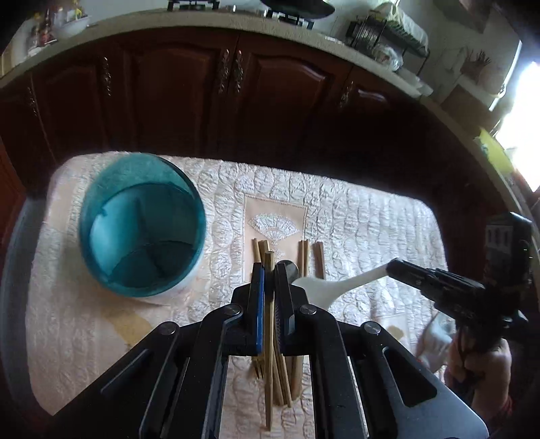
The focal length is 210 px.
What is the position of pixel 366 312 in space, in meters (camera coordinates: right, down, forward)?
(0.157, 0.145, 0.280)

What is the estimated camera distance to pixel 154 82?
18.64 inches

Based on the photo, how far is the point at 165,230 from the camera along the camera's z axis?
0.199 m

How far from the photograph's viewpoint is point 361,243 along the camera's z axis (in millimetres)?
349

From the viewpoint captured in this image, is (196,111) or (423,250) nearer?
(423,250)

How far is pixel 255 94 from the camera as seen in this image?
60.1 centimetres

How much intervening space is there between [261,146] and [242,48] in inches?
15.88

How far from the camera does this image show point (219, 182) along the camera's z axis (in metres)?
0.295

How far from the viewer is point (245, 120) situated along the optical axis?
0.682 meters

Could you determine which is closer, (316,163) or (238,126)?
(238,126)

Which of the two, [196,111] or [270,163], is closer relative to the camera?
[196,111]

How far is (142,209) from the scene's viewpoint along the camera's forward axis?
0.188 metres

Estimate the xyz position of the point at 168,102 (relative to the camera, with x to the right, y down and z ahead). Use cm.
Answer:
(-32.4, -39.1, 55.0)

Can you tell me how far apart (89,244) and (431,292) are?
0.297 m

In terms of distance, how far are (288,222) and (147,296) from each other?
235mm

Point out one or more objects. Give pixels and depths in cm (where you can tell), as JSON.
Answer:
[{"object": "white spoon", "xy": [324, 287]}, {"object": "single wooden chopstick", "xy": [269, 338]}, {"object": "cup", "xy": [142, 223], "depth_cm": 19.0}]

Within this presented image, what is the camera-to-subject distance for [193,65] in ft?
1.532

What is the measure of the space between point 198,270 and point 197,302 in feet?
0.142
